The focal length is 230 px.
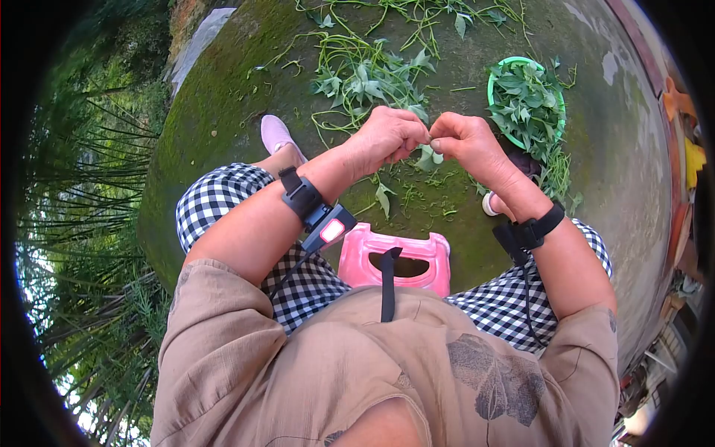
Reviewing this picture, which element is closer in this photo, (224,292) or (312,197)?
(224,292)

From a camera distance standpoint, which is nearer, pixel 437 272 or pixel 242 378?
pixel 242 378

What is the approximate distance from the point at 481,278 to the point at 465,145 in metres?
0.687

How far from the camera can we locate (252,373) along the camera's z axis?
0.141 m

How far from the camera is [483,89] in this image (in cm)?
54.7

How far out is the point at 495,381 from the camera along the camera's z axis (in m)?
0.152

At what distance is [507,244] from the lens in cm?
28.8

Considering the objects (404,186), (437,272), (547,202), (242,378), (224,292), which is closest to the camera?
(242,378)

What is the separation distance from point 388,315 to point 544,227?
22.6cm

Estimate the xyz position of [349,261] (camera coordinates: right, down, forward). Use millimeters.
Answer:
(-44, 94, 598)

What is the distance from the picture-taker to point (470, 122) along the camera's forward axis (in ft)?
0.785

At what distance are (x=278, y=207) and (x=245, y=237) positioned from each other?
0.158ft

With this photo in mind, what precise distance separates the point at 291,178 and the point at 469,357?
0.893 feet

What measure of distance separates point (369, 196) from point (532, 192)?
0.542 m

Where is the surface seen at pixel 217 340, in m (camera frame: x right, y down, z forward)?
(-0.125, 0.096, 0.145)

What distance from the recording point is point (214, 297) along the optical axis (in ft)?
0.569

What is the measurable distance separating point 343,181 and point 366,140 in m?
0.057

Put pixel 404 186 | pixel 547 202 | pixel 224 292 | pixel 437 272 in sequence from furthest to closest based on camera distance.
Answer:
pixel 404 186, pixel 437 272, pixel 547 202, pixel 224 292

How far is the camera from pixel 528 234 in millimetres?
233

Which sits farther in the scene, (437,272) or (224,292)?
(437,272)

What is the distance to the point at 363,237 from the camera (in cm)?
68.1

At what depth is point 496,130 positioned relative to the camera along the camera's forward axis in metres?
0.589

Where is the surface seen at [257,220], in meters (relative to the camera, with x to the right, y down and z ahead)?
(-0.114, -0.005, 0.222)
